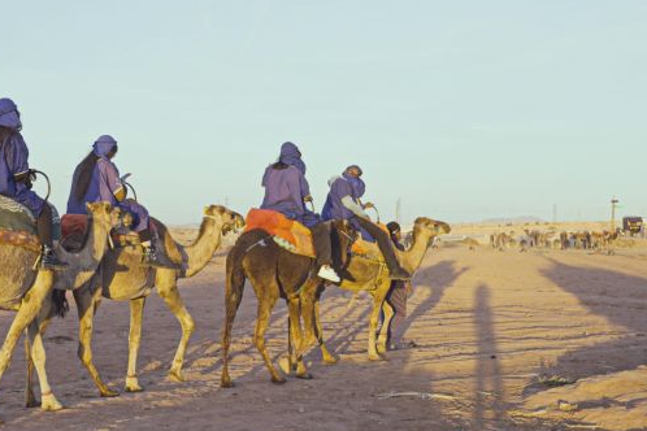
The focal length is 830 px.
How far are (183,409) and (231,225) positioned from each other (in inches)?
166

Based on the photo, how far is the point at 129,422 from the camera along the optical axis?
362 inches

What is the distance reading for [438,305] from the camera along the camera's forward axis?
25091 millimetres

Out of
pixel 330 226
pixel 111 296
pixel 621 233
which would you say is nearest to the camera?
pixel 111 296

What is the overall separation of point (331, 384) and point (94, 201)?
4429 mm

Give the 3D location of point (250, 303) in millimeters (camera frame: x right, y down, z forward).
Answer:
(-2377, 2820, 26538)

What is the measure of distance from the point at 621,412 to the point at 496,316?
11666mm

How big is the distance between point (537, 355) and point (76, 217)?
850 centimetres

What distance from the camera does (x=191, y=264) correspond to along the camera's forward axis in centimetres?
1304

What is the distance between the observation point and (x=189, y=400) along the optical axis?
10.8m

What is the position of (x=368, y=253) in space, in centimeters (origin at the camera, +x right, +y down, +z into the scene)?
(80, 70, 1527)

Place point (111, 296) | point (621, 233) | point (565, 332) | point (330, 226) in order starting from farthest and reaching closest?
1. point (621, 233)
2. point (565, 332)
3. point (330, 226)
4. point (111, 296)

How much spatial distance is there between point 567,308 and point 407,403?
13.4 meters

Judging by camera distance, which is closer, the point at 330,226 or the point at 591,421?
the point at 591,421

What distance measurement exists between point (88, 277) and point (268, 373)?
3908 millimetres

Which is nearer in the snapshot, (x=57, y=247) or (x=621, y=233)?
(x=57, y=247)

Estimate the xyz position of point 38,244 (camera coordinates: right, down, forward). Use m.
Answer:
(-3.41, 0.35, 9.66)

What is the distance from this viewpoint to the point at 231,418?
31.3 ft

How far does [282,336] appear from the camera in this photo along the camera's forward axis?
18.1 meters

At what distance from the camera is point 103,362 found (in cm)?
1406

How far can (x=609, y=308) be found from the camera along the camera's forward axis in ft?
74.7

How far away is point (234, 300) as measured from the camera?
12727 millimetres
